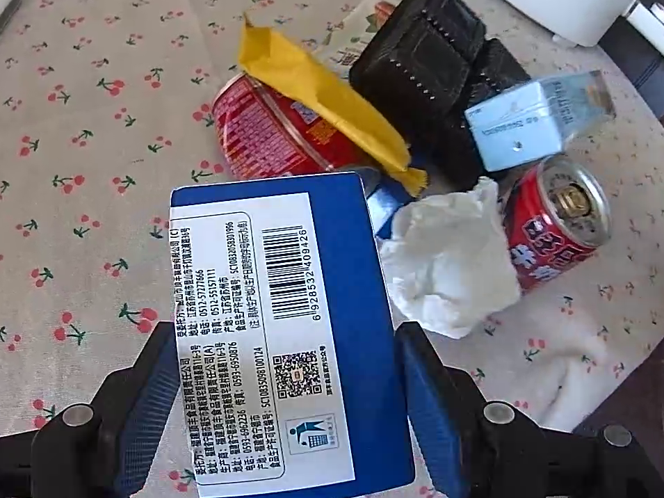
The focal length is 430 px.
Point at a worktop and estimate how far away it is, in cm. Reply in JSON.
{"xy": [40, 170], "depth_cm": 20.9}
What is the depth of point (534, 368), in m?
0.203
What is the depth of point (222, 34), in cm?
28.4
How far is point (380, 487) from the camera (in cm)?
9.1
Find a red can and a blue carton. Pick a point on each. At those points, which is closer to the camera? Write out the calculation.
Red can: pixel (558, 225), depth ≈ 15.3 cm
Blue carton: pixel (287, 343), depth ≈ 10.3 cm
Compare the depths: 10.3 < 15.3
Closer to the camera: blue carton
